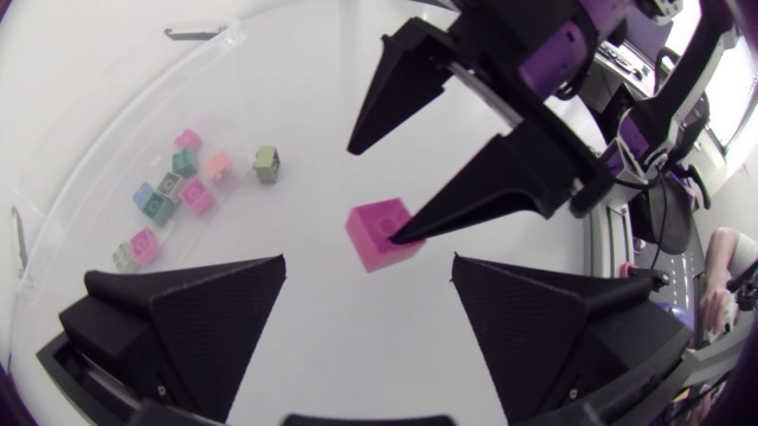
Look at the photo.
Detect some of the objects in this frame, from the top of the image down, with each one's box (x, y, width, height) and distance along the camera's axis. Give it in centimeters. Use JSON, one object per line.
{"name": "pink toy block", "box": [175, 129, 28, 22], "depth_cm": 18.8}
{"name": "teal toy block", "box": [252, 146, 29, 37], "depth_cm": 27.5}
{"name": "teal toy block", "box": [172, 148, 26, 31], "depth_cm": 19.5}
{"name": "pink toy block", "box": [203, 150, 29, 32], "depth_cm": 25.0}
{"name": "teal toy block", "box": [155, 172, 30, 33], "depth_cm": 18.8}
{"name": "pink toy block", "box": [179, 178, 35, 37], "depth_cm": 22.9}
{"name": "teal toy block", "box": [142, 193, 33, 34], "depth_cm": 18.3}
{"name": "pink toy block", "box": [346, 199, 79, 73], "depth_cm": 13.7}
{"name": "pink toy block", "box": [130, 227, 30, 38], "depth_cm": 17.9}

